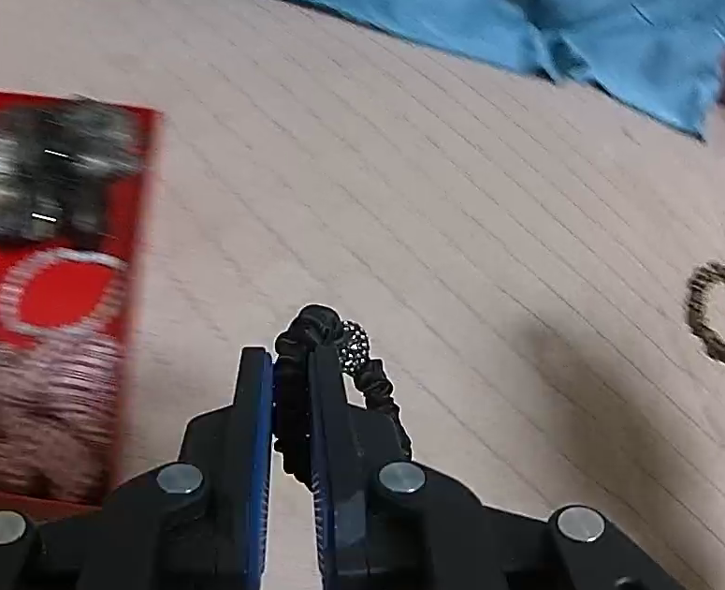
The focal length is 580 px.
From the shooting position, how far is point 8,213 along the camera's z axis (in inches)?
9.40

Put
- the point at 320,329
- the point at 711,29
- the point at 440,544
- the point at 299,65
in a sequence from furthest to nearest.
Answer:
the point at 711,29 → the point at 299,65 → the point at 320,329 → the point at 440,544

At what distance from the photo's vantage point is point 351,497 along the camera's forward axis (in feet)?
0.27

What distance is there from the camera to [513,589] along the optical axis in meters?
0.07

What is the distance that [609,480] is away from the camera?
0.30 meters

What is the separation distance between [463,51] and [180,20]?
0.28m

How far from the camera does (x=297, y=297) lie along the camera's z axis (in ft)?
1.02

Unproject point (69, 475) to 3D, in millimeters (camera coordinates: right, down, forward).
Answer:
(-104, 70, 185)

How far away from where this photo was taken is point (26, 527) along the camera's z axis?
6.5 centimetres

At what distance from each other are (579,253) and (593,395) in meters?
0.12

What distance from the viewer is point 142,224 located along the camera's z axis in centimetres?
30.0

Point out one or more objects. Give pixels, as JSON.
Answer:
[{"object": "red tray", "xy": [123, 219]}, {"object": "beaded charm", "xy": [344, 347]}]

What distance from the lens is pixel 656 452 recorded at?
1.060ft

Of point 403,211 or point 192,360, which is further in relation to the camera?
point 403,211

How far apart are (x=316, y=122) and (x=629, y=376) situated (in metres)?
0.28

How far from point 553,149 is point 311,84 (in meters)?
0.22

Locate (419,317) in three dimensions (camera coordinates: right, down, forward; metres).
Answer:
(0.033, 0.013, 0.331)

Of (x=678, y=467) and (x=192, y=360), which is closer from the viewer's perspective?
(x=192, y=360)
